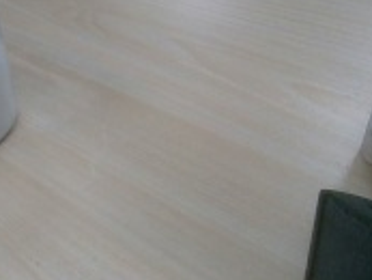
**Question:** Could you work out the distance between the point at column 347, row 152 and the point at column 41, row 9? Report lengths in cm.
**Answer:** roughly 23.7 cm

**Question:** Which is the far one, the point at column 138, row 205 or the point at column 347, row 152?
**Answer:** the point at column 347, row 152

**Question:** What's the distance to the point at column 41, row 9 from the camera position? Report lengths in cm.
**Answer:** roughly 34.7 cm

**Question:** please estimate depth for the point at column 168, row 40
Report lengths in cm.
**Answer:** roughly 31.4 cm

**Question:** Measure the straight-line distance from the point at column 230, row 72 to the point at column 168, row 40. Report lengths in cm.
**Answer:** roughly 5.3 cm

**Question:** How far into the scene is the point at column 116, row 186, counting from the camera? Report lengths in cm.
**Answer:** roughly 21.0 cm

